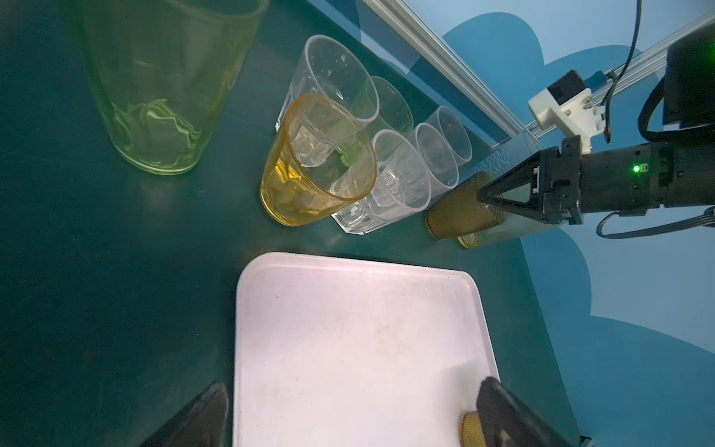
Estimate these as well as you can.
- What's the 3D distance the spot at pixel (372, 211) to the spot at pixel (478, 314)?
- 28.4 centimeters
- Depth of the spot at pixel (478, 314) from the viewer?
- 41.0 centimeters
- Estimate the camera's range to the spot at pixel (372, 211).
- 25.1 centimeters
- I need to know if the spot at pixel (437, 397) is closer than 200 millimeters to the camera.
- no
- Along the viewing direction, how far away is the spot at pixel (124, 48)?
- 10.7 centimeters
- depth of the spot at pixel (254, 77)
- 27.8 centimeters
